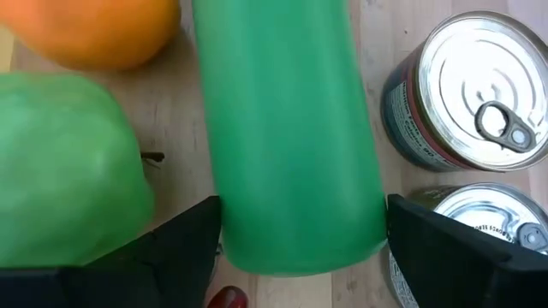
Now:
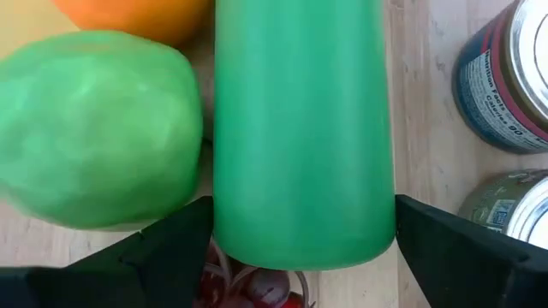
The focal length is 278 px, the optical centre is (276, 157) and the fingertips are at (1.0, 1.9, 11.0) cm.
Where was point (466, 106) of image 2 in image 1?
[391, 128]
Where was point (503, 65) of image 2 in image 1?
[415, 96]
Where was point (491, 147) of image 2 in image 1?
[415, 167]
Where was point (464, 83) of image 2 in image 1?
[389, 108]
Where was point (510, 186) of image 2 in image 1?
[425, 201]
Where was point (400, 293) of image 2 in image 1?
[333, 302]
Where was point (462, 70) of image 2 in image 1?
[387, 96]
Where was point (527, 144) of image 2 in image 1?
[438, 164]
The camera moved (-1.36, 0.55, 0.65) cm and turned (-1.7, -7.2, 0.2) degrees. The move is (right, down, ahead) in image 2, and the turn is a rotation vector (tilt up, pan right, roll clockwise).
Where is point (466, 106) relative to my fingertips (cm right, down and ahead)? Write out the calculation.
Same point in image 1: (391, 128)
Lens distortion: small
With the camera's turn undone = (391, 128) rotated by (1.7, 7.2, -0.2) degrees = (435, 117)
Shift in x = 435 - 466 = -31 px
Pixels from centre = 435 - 276 = 159 px
Depth = (focal length * move right - pixels from centre * move ahead) / shift = (278 * (-1.36) - 159 * 0.65) / (-31) = (-378.08 - 103.35) / (-31) = -481.43 / (-31) = 15.5 cm
Right of the camera = (x - centre x) * depth / focal length = (466 - 276) * 15.5 / 278 = 10.6 cm
Down from the camera = (y - centre y) * depth / focal length = (106 - 157) * 15.5 / 278 = -2.8 cm
From the fingertips = (right, down, depth) - fingertips = (10.6, -2.8, 15.5) - (1.0, 1.9, 11.0) = (9.6, -4.7, 4.5) cm
Between the fingers? no
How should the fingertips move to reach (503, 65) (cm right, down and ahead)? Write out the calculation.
Same point in image 1: (415, 96)
Lens distortion: small
With the camera's turn undone = (415, 96) rotated by (1.7, 7.2, -0.2) degrees = (463, 82)
Shift in x = 463 - 503 = -40 px
Pixels from centre = 463 - 276 = 187 px
Depth = (focal length * move right - pixels from centre * move ahead) / shift = (278 * (-1.36) - 187 * 0.65) / (-40) = (-378.08 - 121.55) / (-40) = -499.63 / (-40) = 12.5 cm
Right of the camera = (x - centre x) * depth / focal length = (503 - 276) * 12.5 / 278 = 10.2 cm
Down from the camera = (y - centre y) * depth / focal length = (65 - 157) * 12.5 / 278 = -4.1 cm
From the fingertips = (right, down, depth) - fingertips = (10.2, -4.1, 12.5) - (1.0, 1.9, 11.0) = (9.2, -6.0, 1.5) cm
Between the fingers? no
